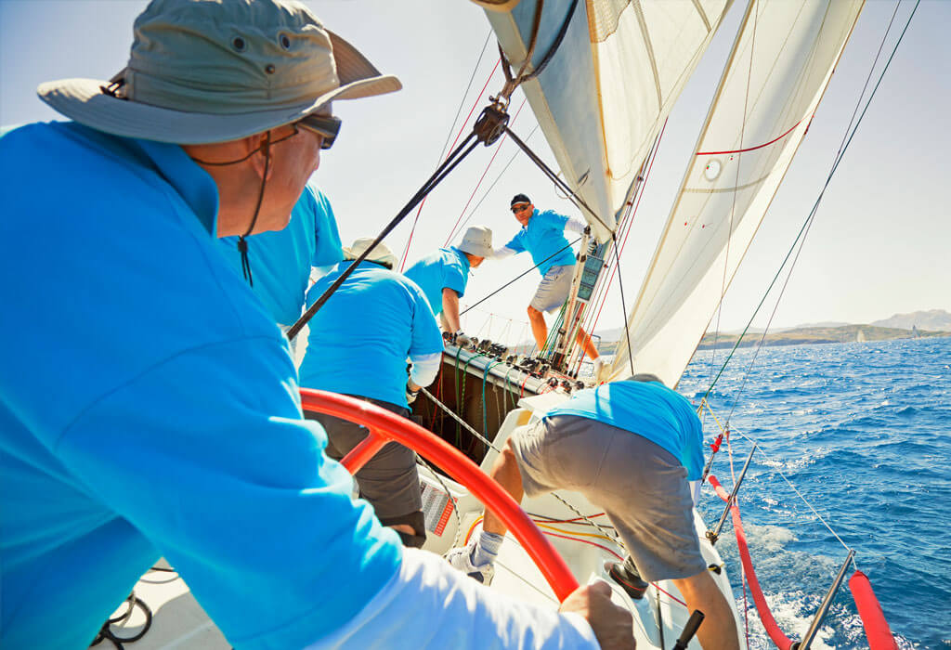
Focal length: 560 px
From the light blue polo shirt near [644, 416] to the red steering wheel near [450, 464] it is 0.70 meters.
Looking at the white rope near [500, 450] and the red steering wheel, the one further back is the white rope.
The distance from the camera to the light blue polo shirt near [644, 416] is 1.46 meters.
